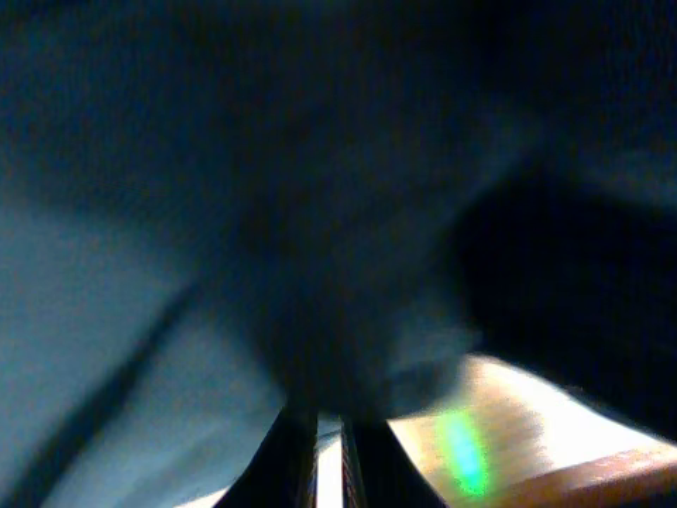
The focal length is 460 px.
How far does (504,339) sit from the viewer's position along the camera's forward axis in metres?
0.113

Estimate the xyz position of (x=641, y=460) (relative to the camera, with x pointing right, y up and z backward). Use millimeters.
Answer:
(98, -67, -151)

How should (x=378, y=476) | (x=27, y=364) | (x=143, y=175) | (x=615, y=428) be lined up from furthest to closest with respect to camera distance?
1. (x=615, y=428)
2. (x=27, y=364)
3. (x=143, y=175)
4. (x=378, y=476)

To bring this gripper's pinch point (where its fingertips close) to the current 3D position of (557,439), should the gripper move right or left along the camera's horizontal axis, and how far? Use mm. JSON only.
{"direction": "right", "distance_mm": 70}

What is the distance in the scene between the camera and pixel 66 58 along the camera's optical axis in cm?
6.9

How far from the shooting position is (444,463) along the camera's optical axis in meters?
0.149

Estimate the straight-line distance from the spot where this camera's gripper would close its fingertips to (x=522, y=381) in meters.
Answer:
0.059

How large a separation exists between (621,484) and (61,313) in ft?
0.604

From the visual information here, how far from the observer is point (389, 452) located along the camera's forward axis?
65mm

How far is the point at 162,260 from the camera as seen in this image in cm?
9.3

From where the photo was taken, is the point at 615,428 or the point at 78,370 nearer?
the point at 78,370

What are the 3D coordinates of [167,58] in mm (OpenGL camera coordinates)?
(-27, 31, -70)

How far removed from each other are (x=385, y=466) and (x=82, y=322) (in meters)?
0.077

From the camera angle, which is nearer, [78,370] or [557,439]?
[78,370]

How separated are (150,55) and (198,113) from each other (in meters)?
0.011

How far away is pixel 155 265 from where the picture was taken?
9.3cm

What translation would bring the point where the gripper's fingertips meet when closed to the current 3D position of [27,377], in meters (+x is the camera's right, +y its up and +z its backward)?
(-0.074, 0.004, -0.016)

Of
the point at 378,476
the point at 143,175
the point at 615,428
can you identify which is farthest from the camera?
the point at 615,428

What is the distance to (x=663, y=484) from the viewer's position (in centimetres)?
16.1

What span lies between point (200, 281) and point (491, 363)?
0.075m

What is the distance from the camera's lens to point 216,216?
3.45 inches

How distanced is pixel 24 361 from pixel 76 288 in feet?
0.097

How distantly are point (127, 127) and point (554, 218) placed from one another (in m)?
0.084

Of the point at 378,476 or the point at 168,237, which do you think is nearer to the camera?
the point at 378,476

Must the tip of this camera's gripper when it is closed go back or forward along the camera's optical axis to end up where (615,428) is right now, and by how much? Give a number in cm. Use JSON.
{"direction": "forward", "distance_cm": 4.3}

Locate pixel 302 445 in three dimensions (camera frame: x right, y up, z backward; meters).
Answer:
(-0.005, -0.028, -0.068)

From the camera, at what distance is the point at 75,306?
0.323ft
